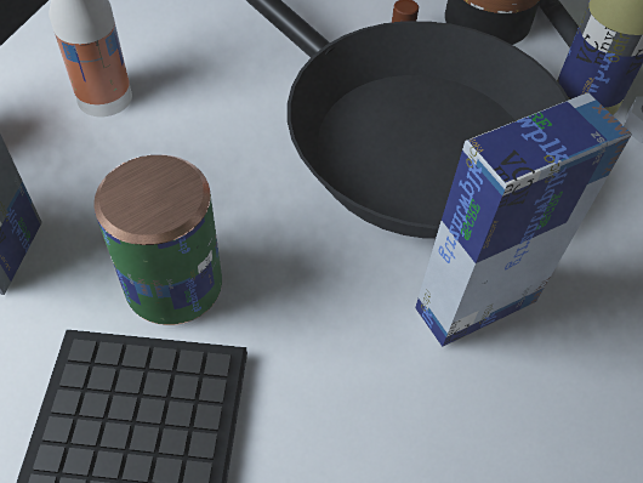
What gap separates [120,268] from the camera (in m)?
0.47

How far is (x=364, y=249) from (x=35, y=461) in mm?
282

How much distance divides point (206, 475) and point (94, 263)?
7.80 inches

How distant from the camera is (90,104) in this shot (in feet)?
2.05

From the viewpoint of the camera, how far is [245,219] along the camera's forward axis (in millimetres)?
575

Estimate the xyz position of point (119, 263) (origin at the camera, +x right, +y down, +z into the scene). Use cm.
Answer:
(-13.3, 1.5, 46.0)

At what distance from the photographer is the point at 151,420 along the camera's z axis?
45.4 cm

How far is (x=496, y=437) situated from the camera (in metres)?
0.48

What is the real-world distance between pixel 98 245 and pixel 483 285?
29.7cm

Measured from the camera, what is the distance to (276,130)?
0.63 meters

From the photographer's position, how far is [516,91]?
2.120 feet

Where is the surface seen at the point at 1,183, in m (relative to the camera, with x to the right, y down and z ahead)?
(-0.227, -0.041, 0.493)

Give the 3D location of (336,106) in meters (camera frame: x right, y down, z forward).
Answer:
(0.014, -0.124, 0.650)

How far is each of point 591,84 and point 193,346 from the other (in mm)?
411

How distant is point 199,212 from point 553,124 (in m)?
0.21

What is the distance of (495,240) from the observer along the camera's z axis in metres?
0.41

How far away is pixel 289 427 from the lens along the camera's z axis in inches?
18.64
